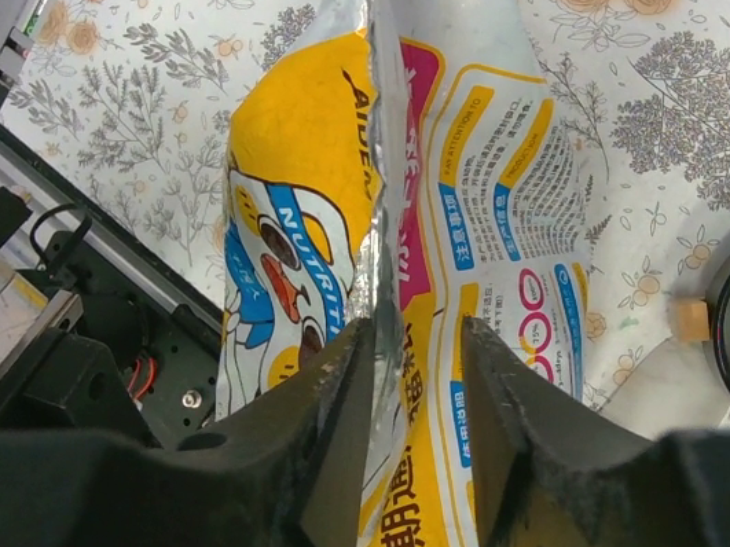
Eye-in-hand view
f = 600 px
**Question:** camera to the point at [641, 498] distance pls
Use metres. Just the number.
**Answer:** 0.036

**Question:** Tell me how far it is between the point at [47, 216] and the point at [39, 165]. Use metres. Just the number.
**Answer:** 0.054

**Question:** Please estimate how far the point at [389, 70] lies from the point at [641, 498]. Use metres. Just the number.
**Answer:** 0.124

